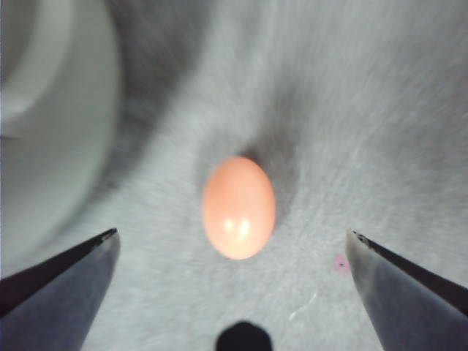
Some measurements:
**Question:** The egg at pixel (238, 206): how far in front of the fingers, along the direction the hand points, in millimetres?
**Answer:** 47

